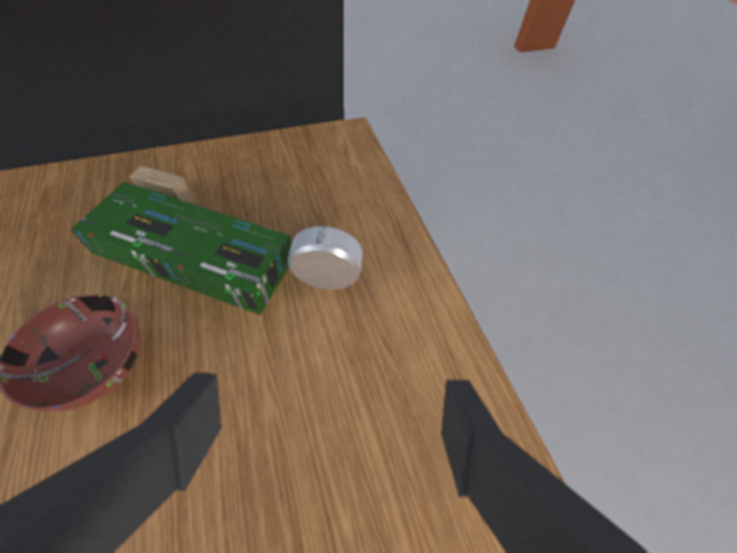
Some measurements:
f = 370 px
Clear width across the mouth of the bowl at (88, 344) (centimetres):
11.6
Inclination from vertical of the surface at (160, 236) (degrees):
90
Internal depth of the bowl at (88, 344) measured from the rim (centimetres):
4.1
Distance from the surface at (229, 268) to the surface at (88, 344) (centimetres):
17.2
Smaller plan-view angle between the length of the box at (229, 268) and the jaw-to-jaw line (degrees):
19
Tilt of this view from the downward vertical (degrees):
35
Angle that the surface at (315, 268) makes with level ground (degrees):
90
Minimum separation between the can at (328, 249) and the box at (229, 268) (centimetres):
0.8
